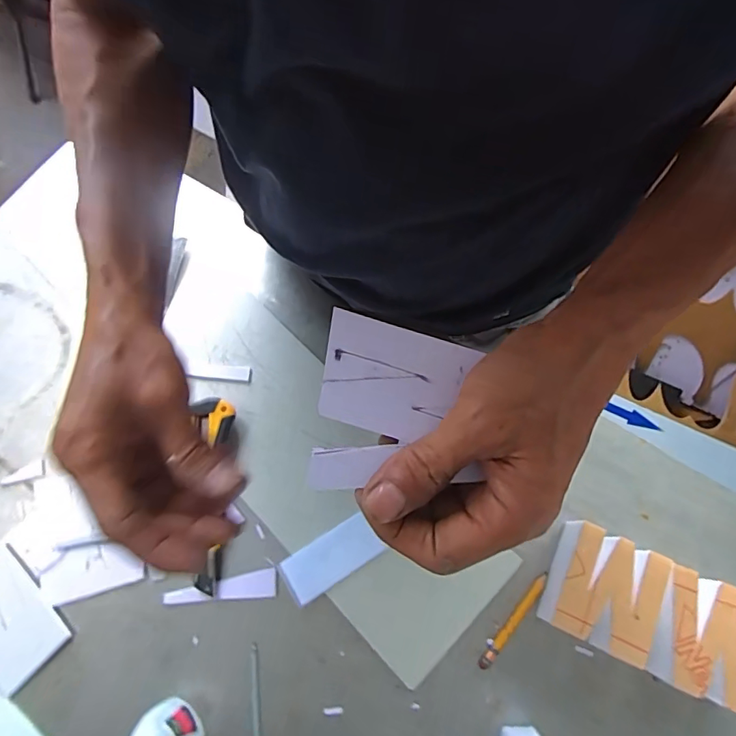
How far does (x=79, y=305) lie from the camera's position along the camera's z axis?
20.31 inches

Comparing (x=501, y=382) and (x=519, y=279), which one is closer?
(x=501, y=382)

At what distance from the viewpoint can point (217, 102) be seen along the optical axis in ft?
1.070

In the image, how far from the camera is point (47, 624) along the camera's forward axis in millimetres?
414

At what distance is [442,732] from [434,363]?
0.326m

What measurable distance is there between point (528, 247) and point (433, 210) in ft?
0.251

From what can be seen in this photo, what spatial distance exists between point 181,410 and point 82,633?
0.296 metres

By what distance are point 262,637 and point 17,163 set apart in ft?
5.891

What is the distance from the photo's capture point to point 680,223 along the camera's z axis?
23.9 centimetres

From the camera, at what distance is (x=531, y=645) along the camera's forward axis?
0.397m

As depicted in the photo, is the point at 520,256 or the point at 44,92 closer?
the point at 520,256

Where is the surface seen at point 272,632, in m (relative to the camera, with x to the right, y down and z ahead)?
(-0.080, 0.221, 0.410)

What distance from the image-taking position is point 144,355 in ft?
0.832

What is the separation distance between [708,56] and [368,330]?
0.171m

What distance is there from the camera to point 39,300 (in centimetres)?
51.4

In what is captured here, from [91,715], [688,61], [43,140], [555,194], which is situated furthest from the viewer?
[43,140]

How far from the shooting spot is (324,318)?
50.2cm

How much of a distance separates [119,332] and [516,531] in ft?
0.708

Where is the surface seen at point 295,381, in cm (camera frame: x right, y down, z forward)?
(-7.1, 1.3, 48.1)

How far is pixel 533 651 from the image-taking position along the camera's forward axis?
1.297 ft

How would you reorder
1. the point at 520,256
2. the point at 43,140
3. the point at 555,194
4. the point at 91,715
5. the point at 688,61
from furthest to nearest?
the point at 43,140 > the point at 91,715 > the point at 520,256 > the point at 555,194 > the point at 688,61

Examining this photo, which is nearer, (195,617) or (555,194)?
(555,194)

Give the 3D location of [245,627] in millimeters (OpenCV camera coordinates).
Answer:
(-103, 218, 412)
